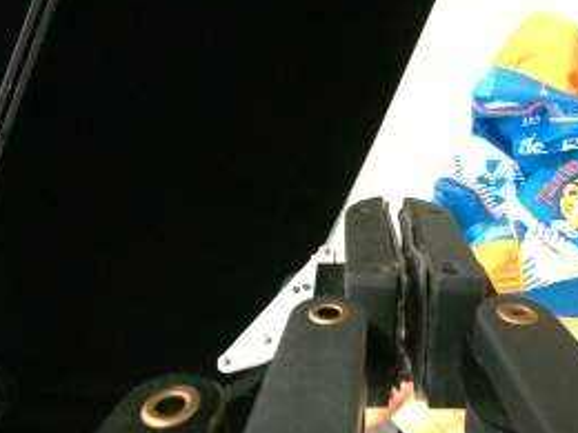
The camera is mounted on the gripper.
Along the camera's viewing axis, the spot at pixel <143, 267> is 1.32 m out.
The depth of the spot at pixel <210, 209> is 1.31 m.
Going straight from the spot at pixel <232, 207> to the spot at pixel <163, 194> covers 0.18 m.
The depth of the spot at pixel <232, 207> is 1.32 m.
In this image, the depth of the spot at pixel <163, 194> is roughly 1.25 m.
